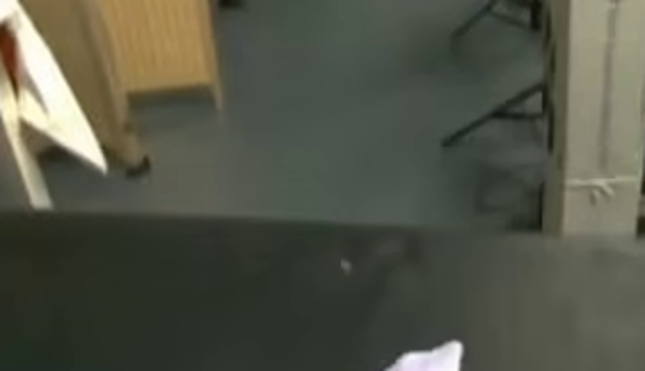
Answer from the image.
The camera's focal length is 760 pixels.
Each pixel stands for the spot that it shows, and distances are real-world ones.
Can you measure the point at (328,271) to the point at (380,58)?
273cm
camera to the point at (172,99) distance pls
284cm
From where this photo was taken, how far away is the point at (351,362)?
31cm
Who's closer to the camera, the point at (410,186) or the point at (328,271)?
the point at (328,271)
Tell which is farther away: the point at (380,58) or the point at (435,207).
the point at (380,58)
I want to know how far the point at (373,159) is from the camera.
229cm
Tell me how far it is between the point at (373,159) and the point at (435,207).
36cm
